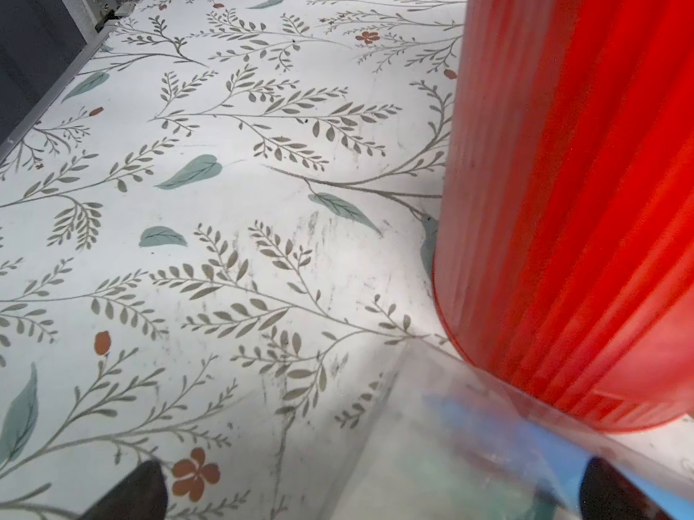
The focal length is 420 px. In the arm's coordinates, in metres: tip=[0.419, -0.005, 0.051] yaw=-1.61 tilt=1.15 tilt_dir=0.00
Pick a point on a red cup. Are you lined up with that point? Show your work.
Red cup: at (678, 163)
Spot straight below the gripper: (374, 504)
Offset right in the picture ≈ 0.048 m
Offset up in the picture ≈ 0.024 m
Picture right, in the arm's axes = (cos(yaw), sin(yaw)) = (cos(-1.61), sin(-1.61)) = (-0.039, -0.999)
Picture up, in the arm's axes = (-sin(yaw), cos(yaw)) = (0.999, -0.039)
Move = offset right × picture right + offset up × picture up = 0.048 × (-0.039, -0.999) + 0.024 × (0.999, -0.039) = (0.022, -0.049) m
Goal = tip + move = (0.419, -0.005) + (0.022, -0.049) = (0.441, -0.054) m
Distance to move = √(0.022² + (-0.049)²) = 0.054 m
Lined up (within 0.02 m)? 0.054 ≥ 0.02, so no
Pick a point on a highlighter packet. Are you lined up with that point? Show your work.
Highlighter packet: at (452, 516)
Spot straight below the gripper: (374, 504)
Offset right in the picture ≈ 0.020 m
Offset up in the picture ≈ -0.003 m
Picture right, in the arm's axes = (cos(yaw), sin(yaw)) = (cos(-1.61), sin(-1.61)) = (-0.039, -0.999)
Picture up, in the arm's axes = (-sin(yaw), cos(yaw)) = (0.999, -0.039)
Move = offset right × picture right + offset up × picture up = 0.020 × (-0.039, -0.999) + (-0.003) × (0.999, -0.039) = (-0.004, -0.020) m
Goal = tip + move = (0.419, -0.005) + (-0.004, -0.020) = (0.415, -0.025) m
Distance to move = √((-0.004)² + (-0.020)²) = 0.02040 m
Lined up (within 0.02 m)? 0.02040 ≥ 0.02, so no
